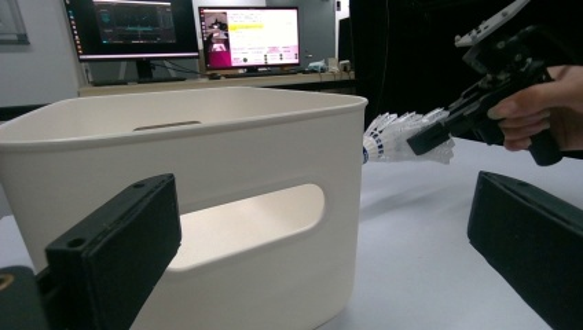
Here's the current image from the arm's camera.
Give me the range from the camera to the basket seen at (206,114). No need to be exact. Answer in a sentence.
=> From the lens, the basket seen at (206,114) is about 37 centimeters away.
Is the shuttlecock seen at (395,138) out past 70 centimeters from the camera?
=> No.
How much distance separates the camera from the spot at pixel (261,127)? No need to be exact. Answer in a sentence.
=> Relative to the camera, the spot at pixel (261,127) sits at a depth of 13 centimeters.
